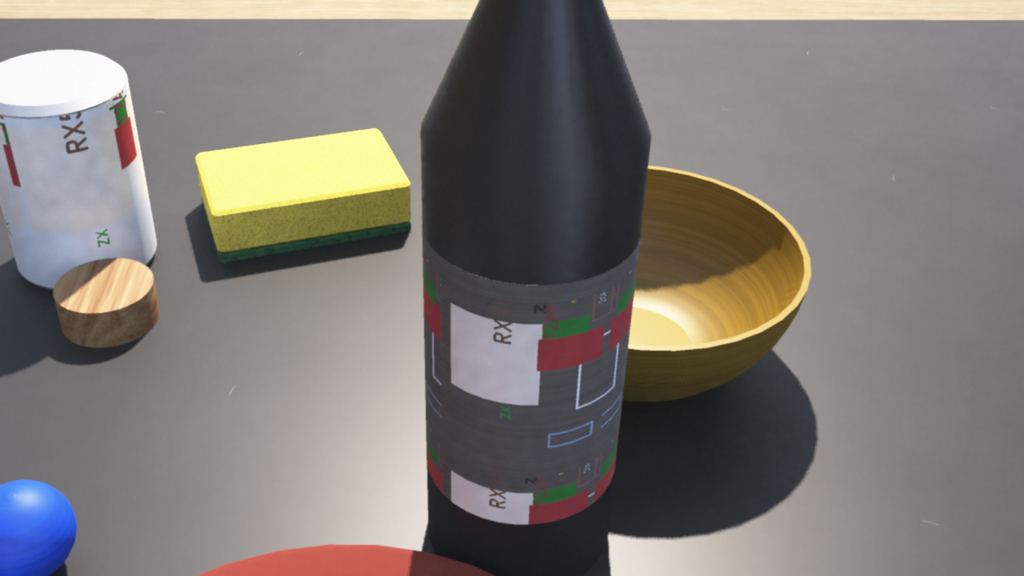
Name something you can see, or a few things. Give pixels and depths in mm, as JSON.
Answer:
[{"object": "cylinder", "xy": [106, 302], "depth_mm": 565}]

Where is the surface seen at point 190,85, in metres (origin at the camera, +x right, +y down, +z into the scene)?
(-0.232, -0.146, 0.819)

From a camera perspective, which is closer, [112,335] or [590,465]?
[590,465]

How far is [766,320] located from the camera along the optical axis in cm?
55.8

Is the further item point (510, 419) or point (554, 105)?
point (510, 419)

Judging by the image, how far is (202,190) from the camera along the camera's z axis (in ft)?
2.162

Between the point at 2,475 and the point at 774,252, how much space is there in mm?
377

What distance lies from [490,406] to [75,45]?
61.8 cm

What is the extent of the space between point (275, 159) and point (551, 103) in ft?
1.181

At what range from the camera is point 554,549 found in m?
0.439

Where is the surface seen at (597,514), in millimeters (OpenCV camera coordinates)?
(33, 89, 445)

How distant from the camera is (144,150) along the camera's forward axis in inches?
29.07

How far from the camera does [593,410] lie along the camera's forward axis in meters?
0.406

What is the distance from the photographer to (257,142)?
2.466 feet

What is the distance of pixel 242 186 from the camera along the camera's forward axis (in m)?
0.639

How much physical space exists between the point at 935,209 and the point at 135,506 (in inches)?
19.64

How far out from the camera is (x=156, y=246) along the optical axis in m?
0.637

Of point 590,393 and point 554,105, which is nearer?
point 554,105
